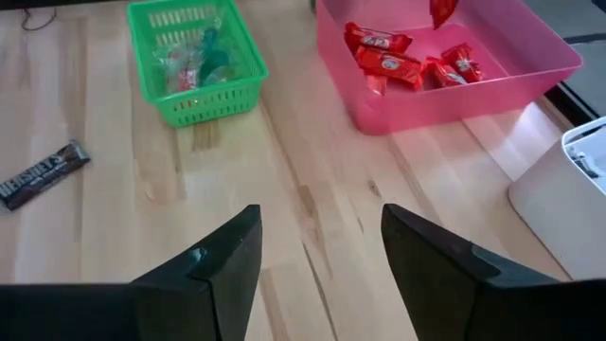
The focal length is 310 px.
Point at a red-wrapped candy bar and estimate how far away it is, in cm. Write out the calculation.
Pixel: (399, 66)
Edge pixels: (357, 53), (421, 76)
Size in pixels = √((421 − 357)² + (76 − 53)²) = 68 px
True size ≈ 8.3 cm
Depth = focal length × true size / size in pixels = 310 × 8.3 / 68 = 37.8 cm
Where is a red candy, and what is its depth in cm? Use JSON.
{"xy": [457, 56], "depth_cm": 38.6}
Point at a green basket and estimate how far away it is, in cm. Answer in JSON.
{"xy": [167, 22], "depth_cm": 35.2}
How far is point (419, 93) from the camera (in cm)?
28.5
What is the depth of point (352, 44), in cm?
39.1
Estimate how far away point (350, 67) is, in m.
0.304
